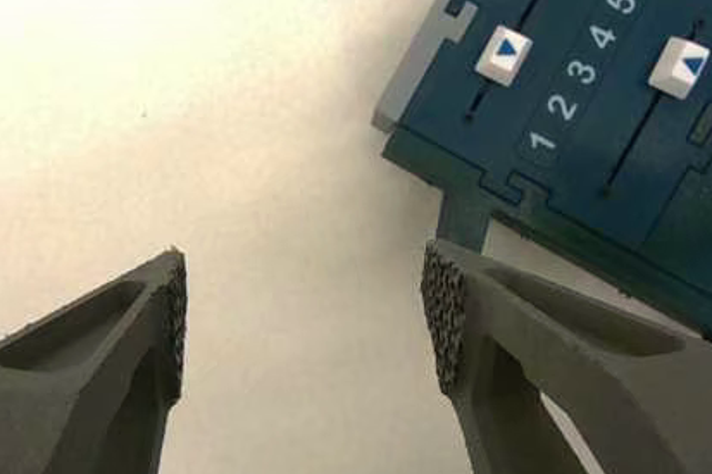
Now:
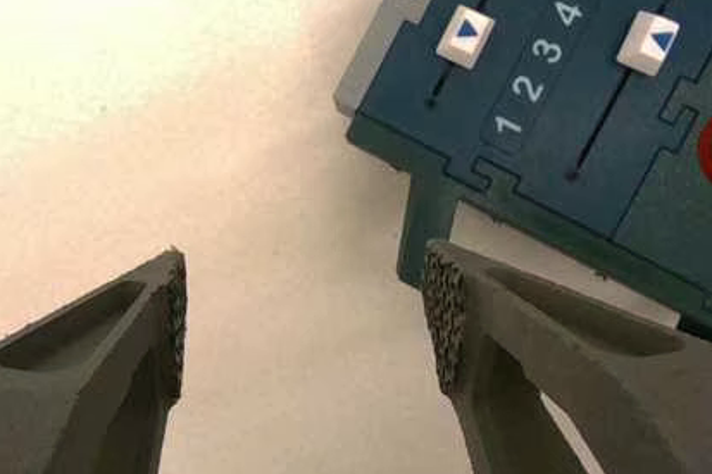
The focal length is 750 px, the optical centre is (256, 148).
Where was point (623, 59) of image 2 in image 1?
[654, 82]
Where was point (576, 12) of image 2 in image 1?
[610, 36]
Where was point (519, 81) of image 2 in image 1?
[554, 100]
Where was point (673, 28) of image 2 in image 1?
[703, 54]
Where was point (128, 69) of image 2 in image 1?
[169, 79]
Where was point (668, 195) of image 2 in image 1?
[694, 214]
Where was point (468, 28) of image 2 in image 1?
[507, 47]
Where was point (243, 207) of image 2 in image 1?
[276, 216]
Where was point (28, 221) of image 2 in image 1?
[66, 222]
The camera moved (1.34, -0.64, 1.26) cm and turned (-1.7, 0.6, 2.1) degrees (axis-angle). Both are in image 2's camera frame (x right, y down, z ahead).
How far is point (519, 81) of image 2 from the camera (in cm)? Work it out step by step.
Same point in image 1: (554, 100)
Lens distortion: small
With the camera's turn undone = (554, 100) rotated by (1.7, -0.6, -2.1) degrees = (543, 67)
Disparity in x = 543 - 519 = 24 px
Pixels from centre = 543 - 256 = 287 px
Depth = (focal length · move right - pixels from centre · move ahead) / disparity = (750 · 1.34 - 287 · 1.26) / 24 = (1005 - 361.62) / 24 = 643.38 / 24 = 26.8 cm
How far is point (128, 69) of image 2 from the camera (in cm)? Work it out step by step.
Same point in image 1: (169, 79)
Lens distortion: small
With the camera's turn undone = (169, 79) rotated by (1.7, -0.6, -2.1) degrees = (158, 60)
Disparity in x = 158 - 128 = 30 px
Pixels from centre = 158 - 256 = -98 px
Depth = (focal length · move right - pixels from centre · move ahead) / disparity = (750 · 1.34 - (-98) · 1.26) / 30 = (1005 - (-123.48)) / 30 = 1128.48 / 30 = 37.6 cm
